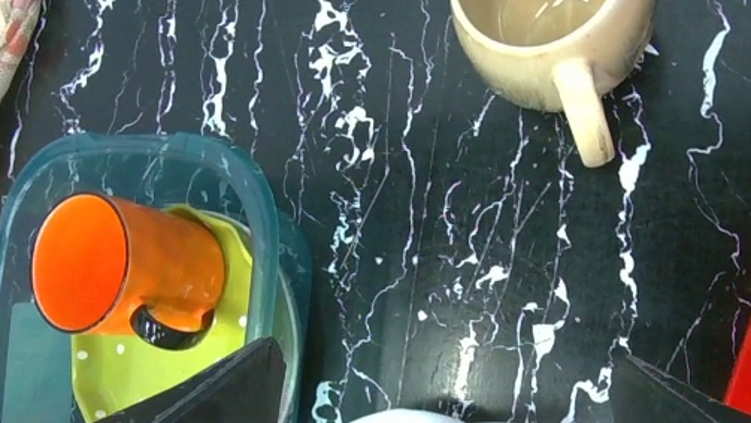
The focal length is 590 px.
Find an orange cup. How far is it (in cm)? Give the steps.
Position in the image: (109, 256)
Edge pixels: (128, 201), (128, 334)
Span in the image = 334 − 201 = 133 px
Actual span ≈ 8.1 cm
Distance from the camera = focal length × actual span / span in the image = 590 × 8.1 / 133 = 35.9 cm
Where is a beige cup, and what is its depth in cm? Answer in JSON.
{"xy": [551, 2], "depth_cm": 33.7}
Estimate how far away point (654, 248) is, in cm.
32.5
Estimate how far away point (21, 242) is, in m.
0.422
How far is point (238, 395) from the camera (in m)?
0.119
